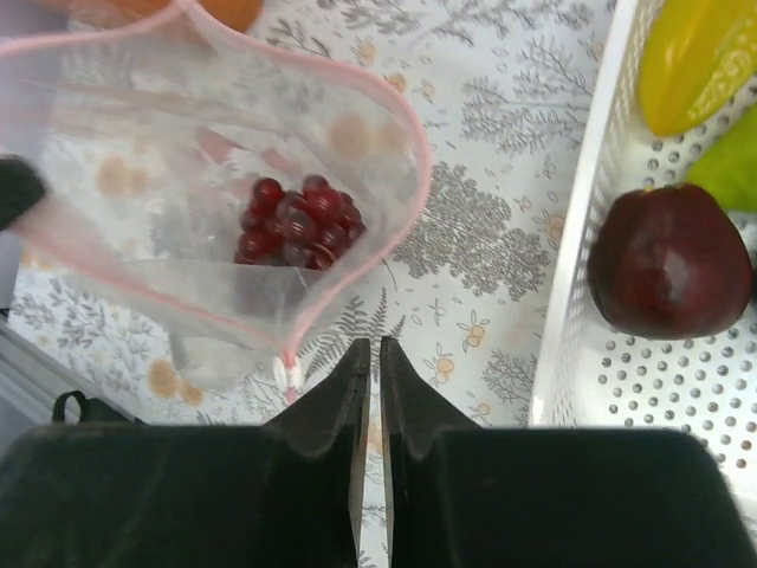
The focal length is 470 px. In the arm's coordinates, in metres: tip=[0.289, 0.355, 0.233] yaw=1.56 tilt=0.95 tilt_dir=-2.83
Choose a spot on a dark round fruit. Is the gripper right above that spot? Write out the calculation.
Dark round fruit: at (298, 227)
Where the gripper would land: (492, 317)
Offset right in the image ~ -0.093 m
Offset up in the image ~ 0.056 m
Image right, in the arm's axes = (cos(yaw), sin(yaw)) = (cos(1.56), sin(1.56)) = (0.011, 1.000)
Image up, in the arm's axes = (-sin(yaw), cos(yaw)) = (-1.000, 0.011)
Move = offset right * image right + offset up * image up = -0.093 * (0.011, 1.000) + 0.056 * (-1.000, 0.011) = (-0.057, -0.092) m
New position = tip + move = (0.289, 0.355) + (-0.057, -0.092) = (0.232, 0.263) m
Distance to move = sqrt((-0.057)**2 + (-0.092)**2) = 0.108 m
Lined up (within 0.02 m)? 0.108 >= 0.02, so no
